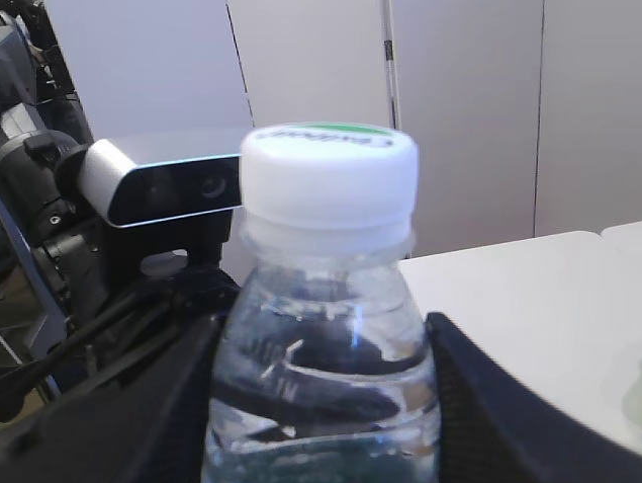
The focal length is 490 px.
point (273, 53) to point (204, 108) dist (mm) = 240
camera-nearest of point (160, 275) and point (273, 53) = point (160, 275)
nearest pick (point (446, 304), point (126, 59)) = point (446, 304)
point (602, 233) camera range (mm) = 817
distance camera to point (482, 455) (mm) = 77
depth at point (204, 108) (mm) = 1352
